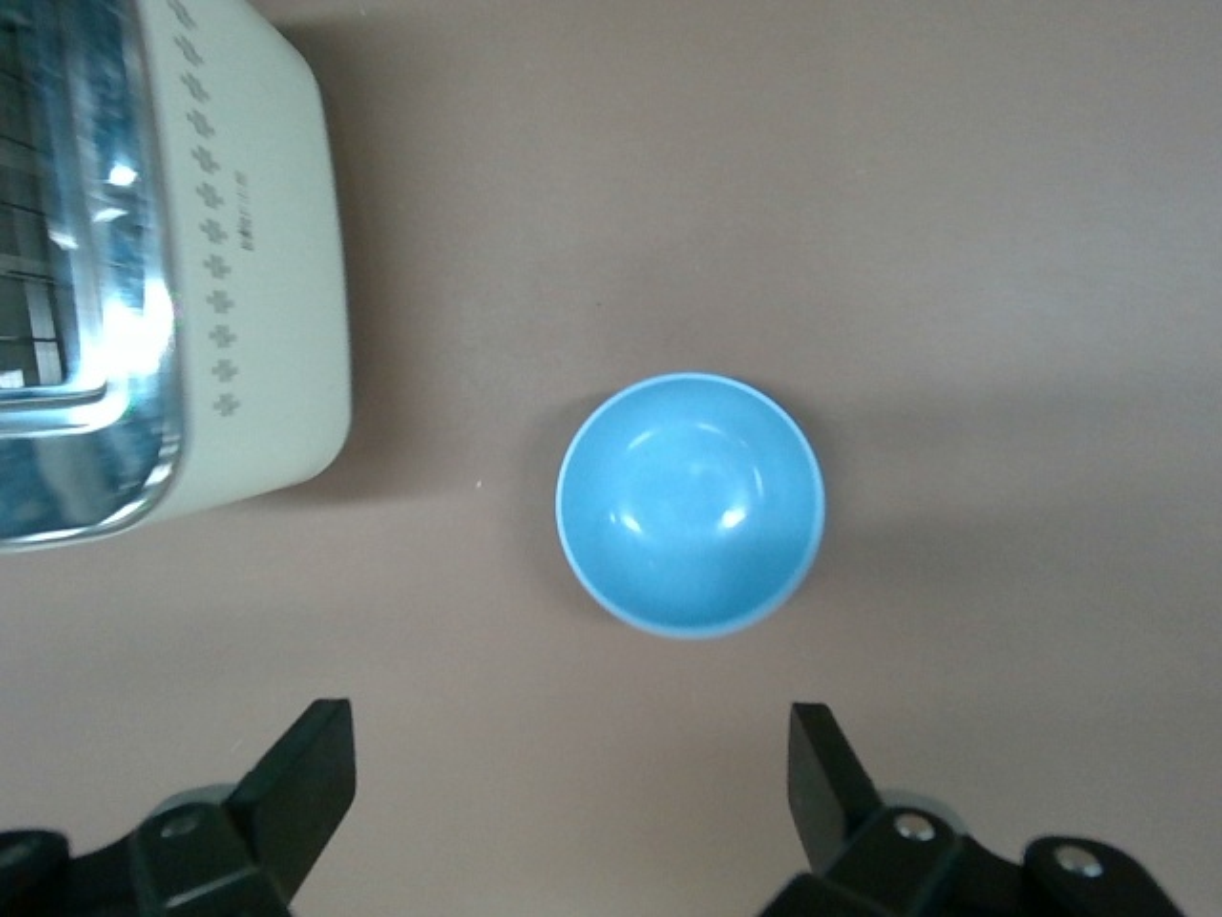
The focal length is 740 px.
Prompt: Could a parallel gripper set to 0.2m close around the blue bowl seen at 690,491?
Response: yes

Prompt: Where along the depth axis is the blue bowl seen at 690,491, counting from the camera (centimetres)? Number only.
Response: 42.0

